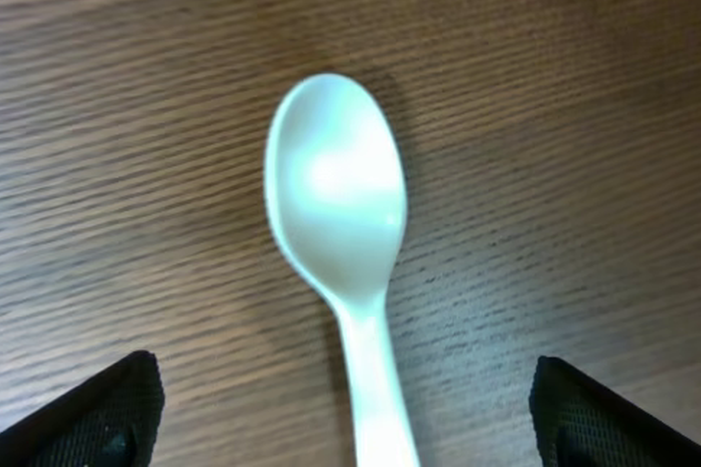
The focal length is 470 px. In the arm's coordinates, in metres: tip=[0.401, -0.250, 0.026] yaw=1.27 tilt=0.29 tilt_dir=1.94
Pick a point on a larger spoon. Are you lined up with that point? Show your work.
Larger spoon: pixel (331, 168)
Going straight down, the gripper lands at: (316, 304)
Gap right in the picture: about 0.002 m
Gap up in the picture: about 0.039 m
Picture right, in the arm's axes = (cos(yaw), sin(yaw)) = (cos(1.27), sin(1.27)) = (0.296, 0.955)
Picture up, in the arm's axes = (-sin(yaw), cos(yaw)) = (-0.955, 0.296)
Move = gap right * picture right + gap up * picture up = 0.002 * (0.296, 0.955) + 0.039 * (-0.955, 0.296) = (-0.037, 0.013) m
Goal = tip + move = (0.401, -0.250) + (-0.037, 0.013) = (0.364, -0.237) m
Distance to move = sqrt((-0.037)^2 + 0.013^2) = 0.039 m
Lined up (within 0.02 m)? 0.039 >= 0.02, so no
